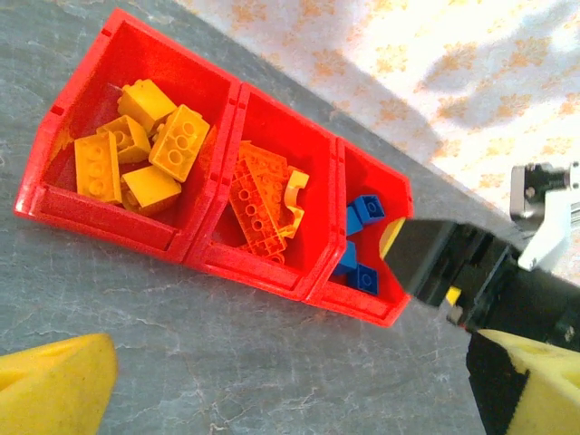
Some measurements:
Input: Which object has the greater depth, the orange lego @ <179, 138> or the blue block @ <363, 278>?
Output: blue block
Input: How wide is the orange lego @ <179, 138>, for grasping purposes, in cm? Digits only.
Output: 3.6
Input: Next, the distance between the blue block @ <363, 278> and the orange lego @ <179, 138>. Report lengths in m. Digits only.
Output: 0.250
